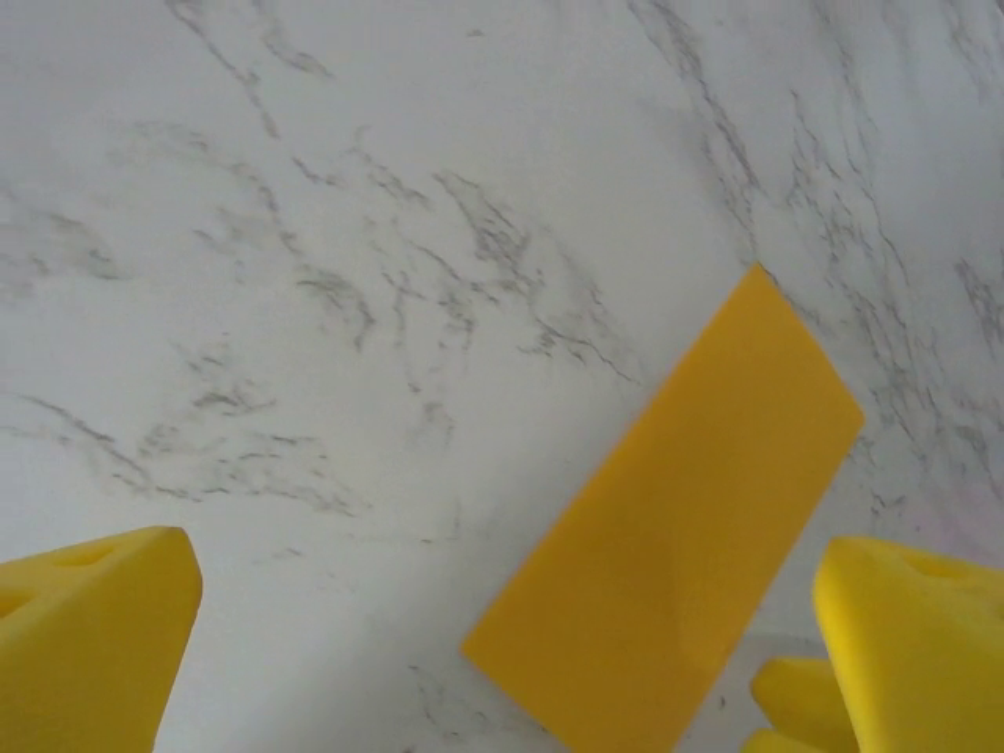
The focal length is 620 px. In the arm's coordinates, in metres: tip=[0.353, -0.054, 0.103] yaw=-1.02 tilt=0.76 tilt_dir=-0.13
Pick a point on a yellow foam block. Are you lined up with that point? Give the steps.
Yellow foam block: at (612, 634)
Spot straight below the gripper: (341, 488)
Gap right in the picture ≈ 0.099 m
Gap up in the picture ≈ -0.058 m
Picture right, in the arm's axes = (cos(yaw), sin(yaw)) = (cos(-1.02), sin(-1.02)) = (0.523, -0.852)
Picture up, in the arm's axes = (-sin(yaw), cos(yaw)) = (0.852, 0.523)
Move = gap right × picture right + gap up × picture up = 0.099 × (0.523, -0.852) + (-0.058) × (0.852, 0.523) = (0.002, -0.115) m
New position = tip + move = (0.353, -0.054) + (0.002, -0.115) = (0.355, -0.169) m
Distance to move = √(0.002² + (-0.115)²) = 0.115 m
Lined up (within 0.02 m)? 0.115 ≥ 0.02, so no
